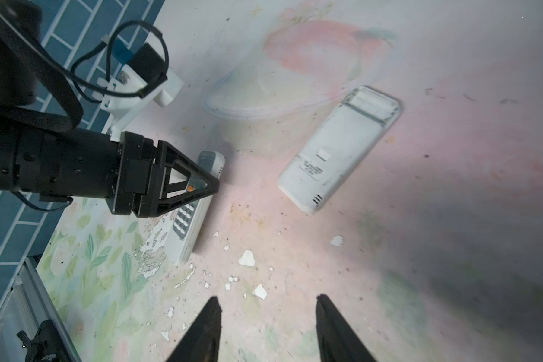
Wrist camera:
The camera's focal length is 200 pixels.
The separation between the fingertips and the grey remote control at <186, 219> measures 7.0 inches.
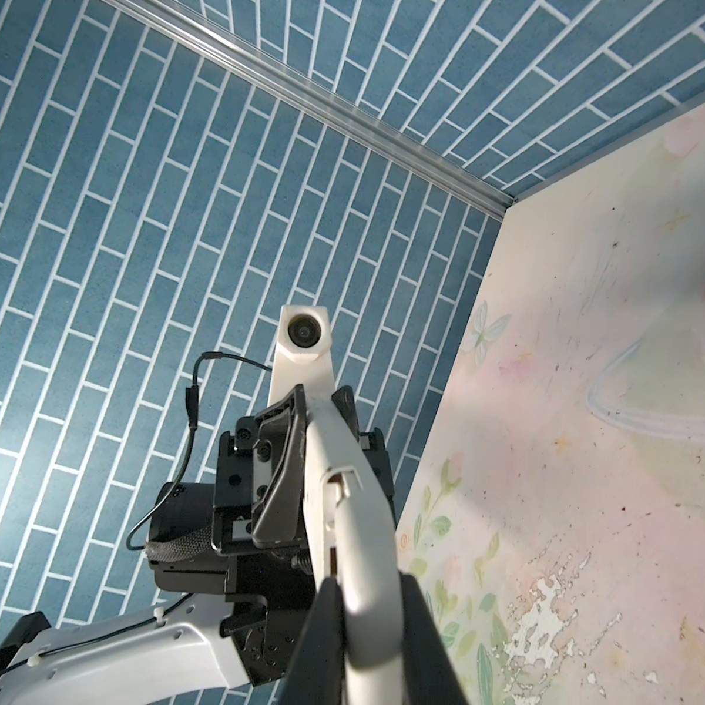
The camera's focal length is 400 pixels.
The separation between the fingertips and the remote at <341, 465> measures 1.3 inches.
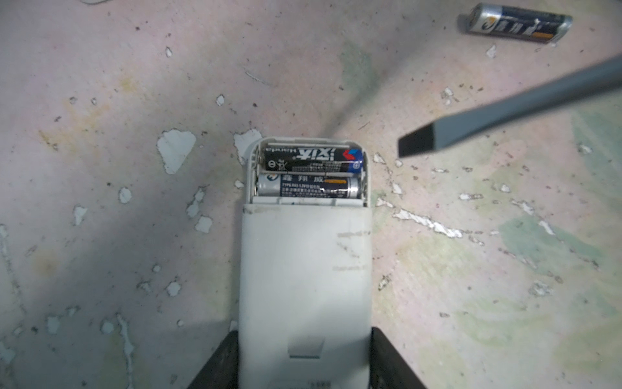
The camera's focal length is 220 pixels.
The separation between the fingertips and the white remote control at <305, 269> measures 1.2 inches.
